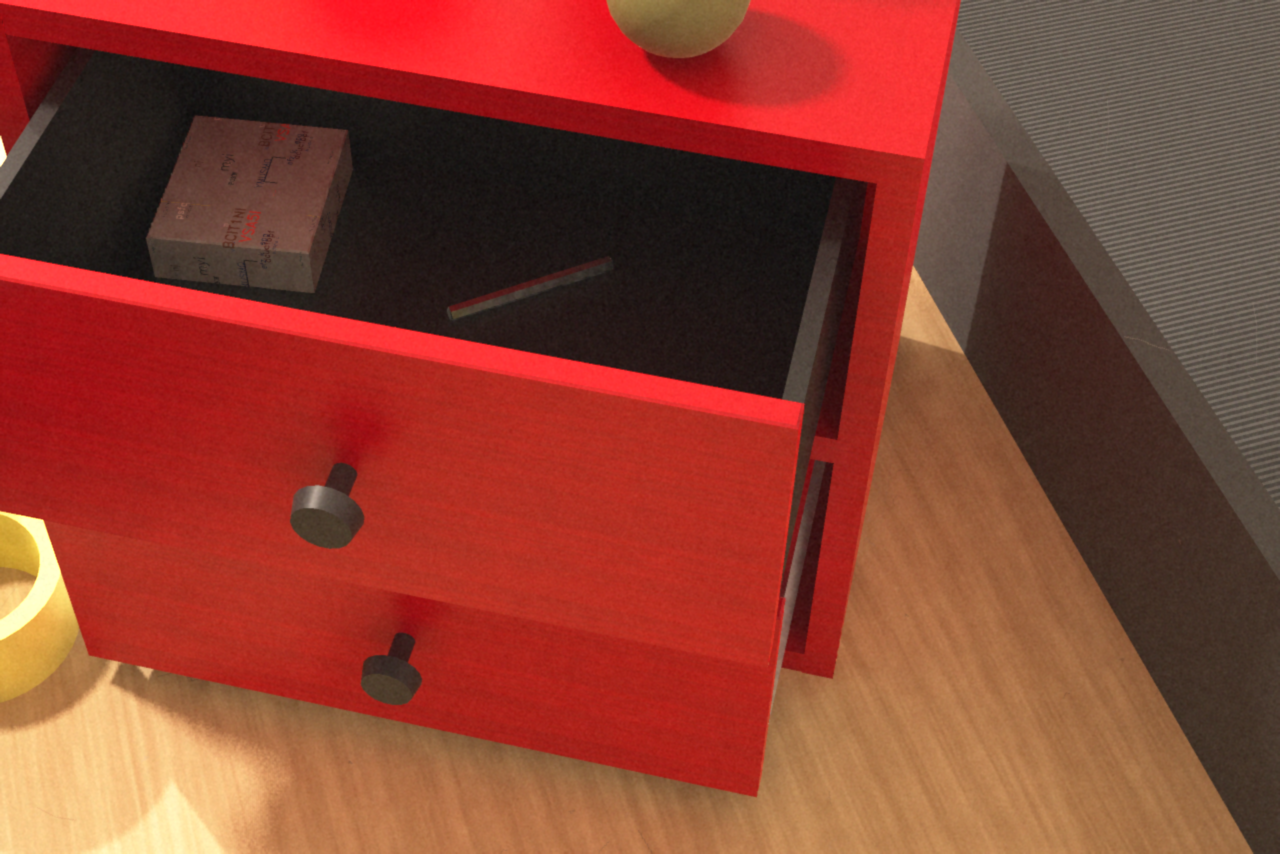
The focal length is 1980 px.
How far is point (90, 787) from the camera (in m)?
0.953
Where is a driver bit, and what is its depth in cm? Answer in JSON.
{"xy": [530, 288], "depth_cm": 90.8}
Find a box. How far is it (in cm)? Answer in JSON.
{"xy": [251, 204], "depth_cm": 90.9}
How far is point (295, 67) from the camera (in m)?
0.772
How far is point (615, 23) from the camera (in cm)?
78.2
